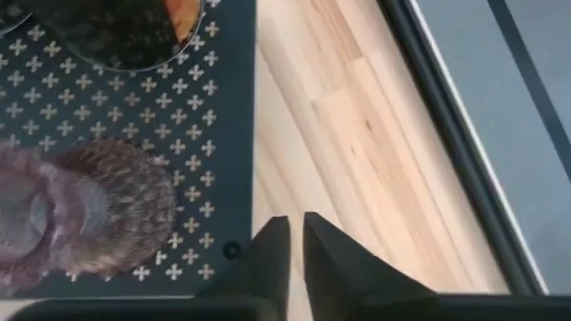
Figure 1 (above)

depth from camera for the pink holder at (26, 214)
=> 87 mm
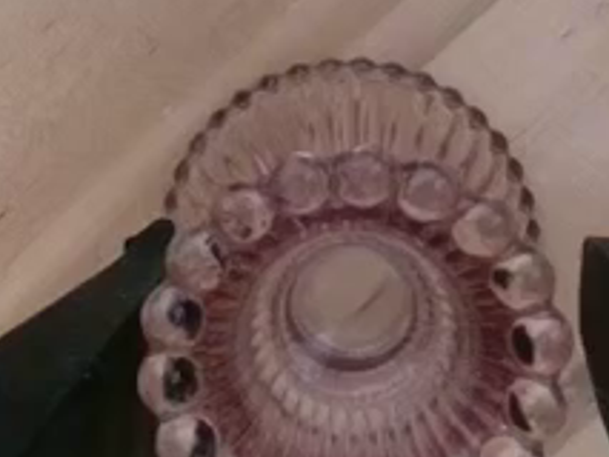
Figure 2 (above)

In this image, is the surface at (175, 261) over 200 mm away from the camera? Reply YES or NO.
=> NO
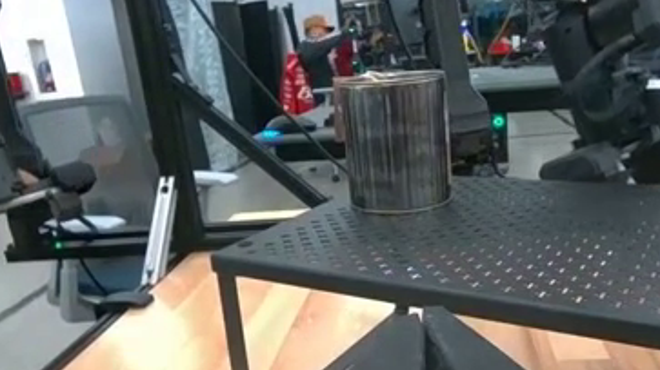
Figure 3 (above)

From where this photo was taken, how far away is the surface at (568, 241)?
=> 315 mm
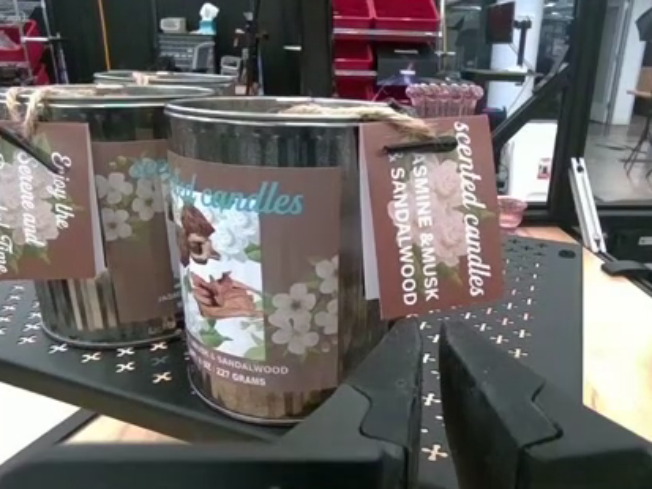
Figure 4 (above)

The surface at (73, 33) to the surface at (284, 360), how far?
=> 4801 mm
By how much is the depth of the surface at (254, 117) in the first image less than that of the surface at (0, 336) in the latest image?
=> 31 mm
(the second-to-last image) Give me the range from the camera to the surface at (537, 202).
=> 394 mm
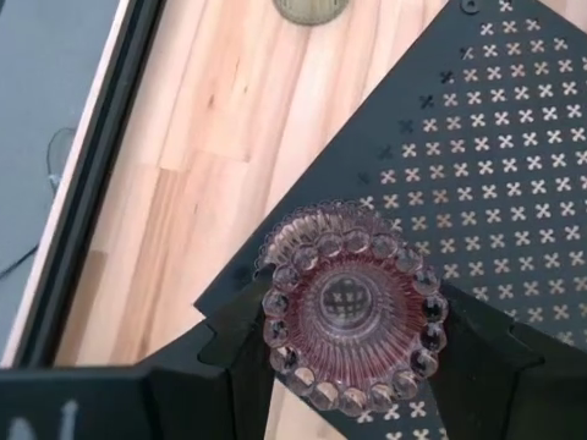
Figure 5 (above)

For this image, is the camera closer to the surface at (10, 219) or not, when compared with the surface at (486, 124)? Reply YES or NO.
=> NO
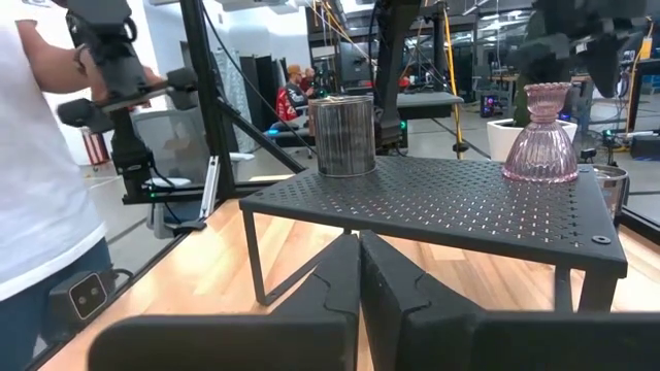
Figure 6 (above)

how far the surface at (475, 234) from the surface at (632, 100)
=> 4661 mm
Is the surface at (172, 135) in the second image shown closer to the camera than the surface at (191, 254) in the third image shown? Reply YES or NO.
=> YES
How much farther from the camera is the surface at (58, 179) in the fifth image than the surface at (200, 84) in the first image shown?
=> 1026 mm
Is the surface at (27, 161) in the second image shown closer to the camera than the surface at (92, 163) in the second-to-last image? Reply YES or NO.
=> YES
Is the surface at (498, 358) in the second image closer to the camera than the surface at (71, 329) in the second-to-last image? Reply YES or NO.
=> YES
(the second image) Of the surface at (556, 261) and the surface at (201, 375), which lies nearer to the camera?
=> the surface at (201, 375)
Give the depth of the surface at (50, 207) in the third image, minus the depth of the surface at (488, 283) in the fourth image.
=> 744 mm
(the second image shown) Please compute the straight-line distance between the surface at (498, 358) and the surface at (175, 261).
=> 34 mm
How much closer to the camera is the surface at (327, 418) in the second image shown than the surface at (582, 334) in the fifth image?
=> 64 mm
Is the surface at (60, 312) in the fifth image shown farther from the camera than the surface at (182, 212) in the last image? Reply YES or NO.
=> NO
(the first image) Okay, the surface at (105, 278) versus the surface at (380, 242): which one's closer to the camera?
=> the surface at (105, 278)
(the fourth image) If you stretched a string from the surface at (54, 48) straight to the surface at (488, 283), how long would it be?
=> 4875 mm
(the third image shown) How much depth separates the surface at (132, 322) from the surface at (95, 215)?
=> 300 mm
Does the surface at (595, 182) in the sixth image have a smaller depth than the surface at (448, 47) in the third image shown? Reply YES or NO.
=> YES
